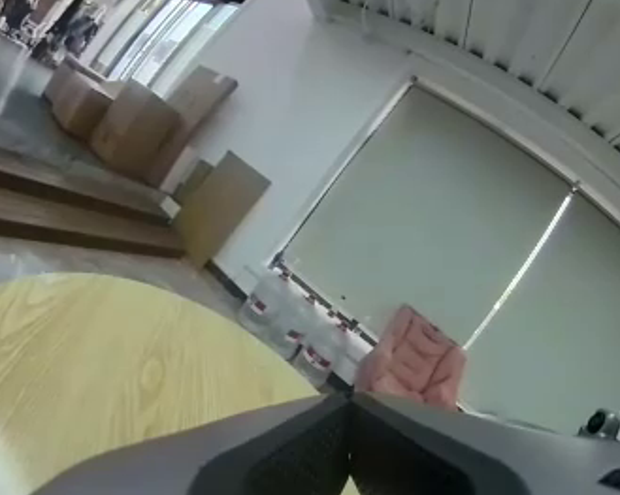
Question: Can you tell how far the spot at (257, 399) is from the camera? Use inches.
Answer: About 16.0 in from the camera.

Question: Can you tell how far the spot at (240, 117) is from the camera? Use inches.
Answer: About 100.4 in from the camera.

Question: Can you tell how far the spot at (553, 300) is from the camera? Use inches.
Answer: About 67.4 in from the camera.

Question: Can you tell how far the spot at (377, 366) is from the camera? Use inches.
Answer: About 61.0 in from the camera.

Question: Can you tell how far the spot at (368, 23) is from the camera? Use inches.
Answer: About 86.4 in from the camera.

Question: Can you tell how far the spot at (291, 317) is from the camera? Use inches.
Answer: About 78.1 in from the camera.

